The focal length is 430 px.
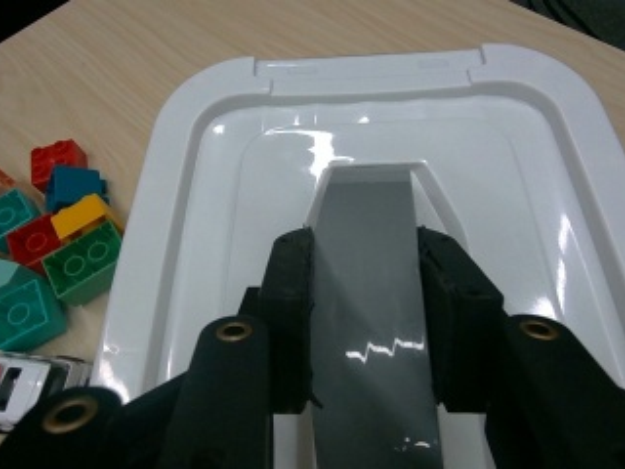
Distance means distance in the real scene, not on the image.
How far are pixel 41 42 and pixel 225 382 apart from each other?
18.28 inches

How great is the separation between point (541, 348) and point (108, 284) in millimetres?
266

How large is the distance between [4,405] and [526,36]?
17.56 inches

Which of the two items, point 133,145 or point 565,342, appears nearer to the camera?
point 565,342

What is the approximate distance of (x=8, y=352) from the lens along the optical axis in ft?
0.802

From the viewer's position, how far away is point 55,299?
0.269 metres

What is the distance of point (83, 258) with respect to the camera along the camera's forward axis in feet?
0.885

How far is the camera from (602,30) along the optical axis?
1.222m

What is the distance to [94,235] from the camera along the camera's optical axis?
0.907 ft

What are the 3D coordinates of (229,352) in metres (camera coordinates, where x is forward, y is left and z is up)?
(0.068, 0.013, -0.019)

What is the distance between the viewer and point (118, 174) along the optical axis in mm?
323

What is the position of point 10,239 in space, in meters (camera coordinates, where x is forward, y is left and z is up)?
(0.279, 0.196, -0.003)

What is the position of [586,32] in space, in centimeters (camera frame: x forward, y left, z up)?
(122.3, -81.1, 59.8)

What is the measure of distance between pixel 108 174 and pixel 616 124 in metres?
0.383

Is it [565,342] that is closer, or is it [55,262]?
[565,342]

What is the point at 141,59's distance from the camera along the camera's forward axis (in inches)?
14.95

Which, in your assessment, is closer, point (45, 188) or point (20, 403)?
point (20, 403)

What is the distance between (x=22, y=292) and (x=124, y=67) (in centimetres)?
21.6

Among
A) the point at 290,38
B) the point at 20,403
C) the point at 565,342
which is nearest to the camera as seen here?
the point at 565,342

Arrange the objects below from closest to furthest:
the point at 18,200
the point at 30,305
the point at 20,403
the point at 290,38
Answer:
the point at 20,403 → the point at 30,305 → the point at 18,200 → the point at 290,38

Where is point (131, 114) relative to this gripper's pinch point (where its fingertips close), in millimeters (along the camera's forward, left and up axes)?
(238, 159, 105)

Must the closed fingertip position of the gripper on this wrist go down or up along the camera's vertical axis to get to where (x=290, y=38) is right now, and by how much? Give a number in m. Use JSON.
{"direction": "up", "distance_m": 0.181}

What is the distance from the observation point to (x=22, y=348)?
25.5 cm

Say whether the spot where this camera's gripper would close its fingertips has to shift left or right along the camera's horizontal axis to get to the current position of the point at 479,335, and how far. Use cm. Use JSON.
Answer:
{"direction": "right", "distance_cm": 1.9}

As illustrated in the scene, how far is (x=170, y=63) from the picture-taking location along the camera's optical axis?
374 mm

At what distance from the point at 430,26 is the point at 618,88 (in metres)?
0.159

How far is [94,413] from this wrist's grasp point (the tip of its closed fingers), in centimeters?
7.0
